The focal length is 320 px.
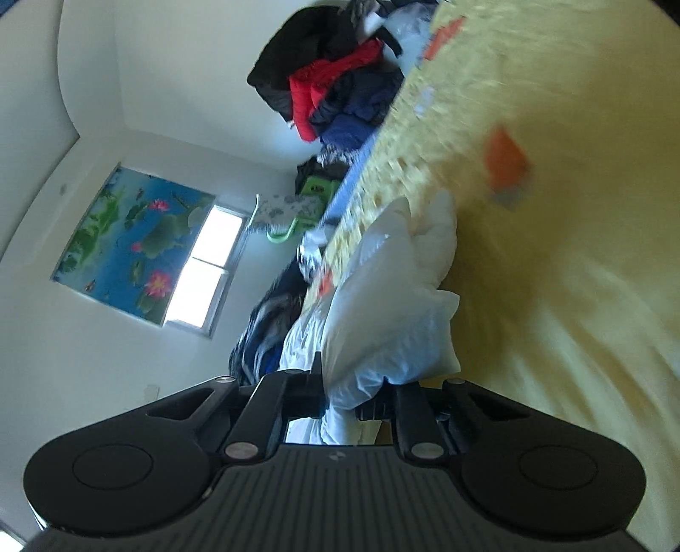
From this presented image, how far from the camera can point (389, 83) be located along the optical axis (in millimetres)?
1249

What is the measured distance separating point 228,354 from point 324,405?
239.9cm

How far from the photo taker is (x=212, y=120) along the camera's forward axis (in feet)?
8.002

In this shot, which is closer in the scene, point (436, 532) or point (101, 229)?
point (436, 532)

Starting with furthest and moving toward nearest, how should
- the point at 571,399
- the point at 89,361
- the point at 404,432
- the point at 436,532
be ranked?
the point at 89,361 > the point at 571,399 > the point at 404,432 > the point at 436,532

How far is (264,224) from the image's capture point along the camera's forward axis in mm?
2380

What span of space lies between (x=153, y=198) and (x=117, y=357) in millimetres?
1450

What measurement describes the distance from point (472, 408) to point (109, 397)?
2614 mm

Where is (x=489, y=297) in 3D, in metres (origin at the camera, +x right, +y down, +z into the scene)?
(0.107, 0.008, 0.206)

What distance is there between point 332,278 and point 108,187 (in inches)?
115.60

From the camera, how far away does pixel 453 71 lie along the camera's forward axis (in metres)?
0.351

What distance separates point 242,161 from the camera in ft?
9.550

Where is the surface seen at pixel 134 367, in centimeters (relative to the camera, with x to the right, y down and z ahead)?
(-155.0, 62.2, 197.9)

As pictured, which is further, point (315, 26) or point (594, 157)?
point (315, 26)

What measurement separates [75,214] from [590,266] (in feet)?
11.034

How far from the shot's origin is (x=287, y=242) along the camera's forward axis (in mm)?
2728

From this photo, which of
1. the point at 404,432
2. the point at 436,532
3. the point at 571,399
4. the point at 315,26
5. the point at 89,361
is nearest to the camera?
the point at 436,532

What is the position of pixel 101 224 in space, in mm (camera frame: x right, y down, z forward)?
(-2133, -557, 2226)

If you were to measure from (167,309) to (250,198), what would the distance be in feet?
4.188

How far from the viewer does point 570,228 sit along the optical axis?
0.480 ft

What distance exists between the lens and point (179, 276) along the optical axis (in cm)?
235.2

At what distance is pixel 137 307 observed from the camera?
214.0cm
